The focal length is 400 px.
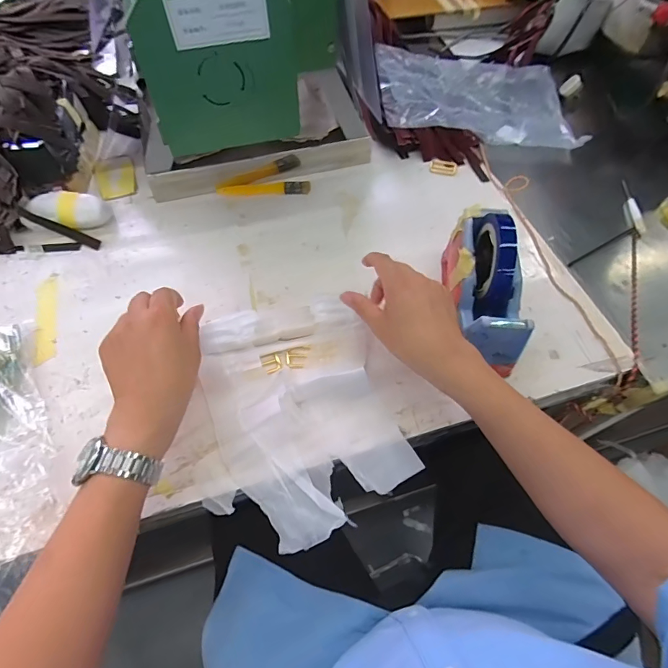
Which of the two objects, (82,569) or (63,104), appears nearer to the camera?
(82,569)

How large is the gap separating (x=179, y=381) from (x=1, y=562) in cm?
21.0

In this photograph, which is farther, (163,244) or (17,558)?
(163,244)

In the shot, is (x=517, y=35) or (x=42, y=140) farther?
(x=517, y=35)

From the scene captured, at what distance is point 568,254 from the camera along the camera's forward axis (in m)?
0.766

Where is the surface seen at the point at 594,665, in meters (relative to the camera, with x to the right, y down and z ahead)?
(0.168, 0.214, 0.260)

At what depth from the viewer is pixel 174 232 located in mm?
619

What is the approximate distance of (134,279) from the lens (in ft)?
1.860

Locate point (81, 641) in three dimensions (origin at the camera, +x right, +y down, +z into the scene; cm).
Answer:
(-18.3, 22.3, 29.3)

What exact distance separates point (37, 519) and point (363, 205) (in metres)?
0.566

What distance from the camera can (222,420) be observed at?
1.473 feet

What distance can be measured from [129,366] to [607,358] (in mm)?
548

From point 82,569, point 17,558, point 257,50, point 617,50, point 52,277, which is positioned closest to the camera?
point 82,569

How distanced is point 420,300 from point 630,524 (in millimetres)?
258

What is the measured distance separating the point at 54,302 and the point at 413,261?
493mm

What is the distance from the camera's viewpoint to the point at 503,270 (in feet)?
1.496

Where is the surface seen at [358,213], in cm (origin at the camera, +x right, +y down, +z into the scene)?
(3.9, -19.0, 63.7)

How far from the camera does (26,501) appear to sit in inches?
15.37

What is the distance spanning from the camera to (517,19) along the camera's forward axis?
0.925 metres

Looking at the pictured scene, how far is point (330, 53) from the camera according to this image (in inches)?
21.50

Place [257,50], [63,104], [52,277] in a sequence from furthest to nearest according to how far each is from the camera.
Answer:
1. [63,104]
2. [52,277]
3. [257,50]

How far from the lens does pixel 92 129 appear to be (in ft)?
2.335

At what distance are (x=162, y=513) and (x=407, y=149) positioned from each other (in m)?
0.667
